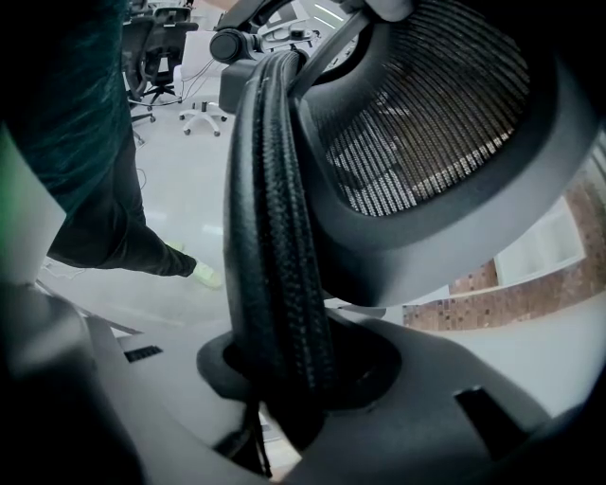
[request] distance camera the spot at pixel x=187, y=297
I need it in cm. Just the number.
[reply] 70.8
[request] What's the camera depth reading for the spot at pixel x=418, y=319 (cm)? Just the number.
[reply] 102.4
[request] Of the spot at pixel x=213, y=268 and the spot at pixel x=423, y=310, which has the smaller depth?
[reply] spot at pixel x=213, y=268
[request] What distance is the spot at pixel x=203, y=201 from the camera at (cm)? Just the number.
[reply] 95.7
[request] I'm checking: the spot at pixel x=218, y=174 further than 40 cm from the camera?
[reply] Yes
